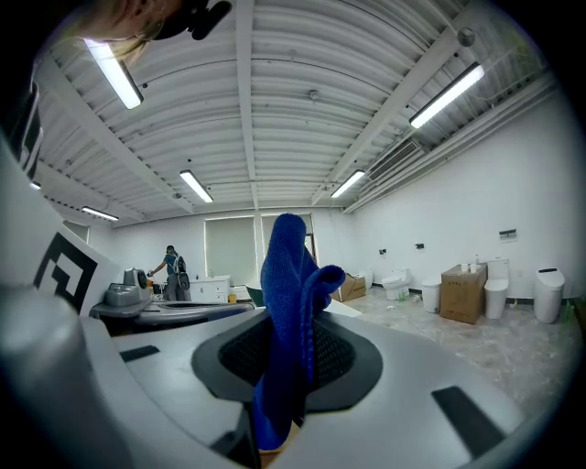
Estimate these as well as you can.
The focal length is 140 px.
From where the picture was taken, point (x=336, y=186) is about 10 feet away.
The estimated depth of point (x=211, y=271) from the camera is 12 feet.
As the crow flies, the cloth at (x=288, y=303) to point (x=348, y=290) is 11 feet.
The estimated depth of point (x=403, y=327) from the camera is 5 feet.
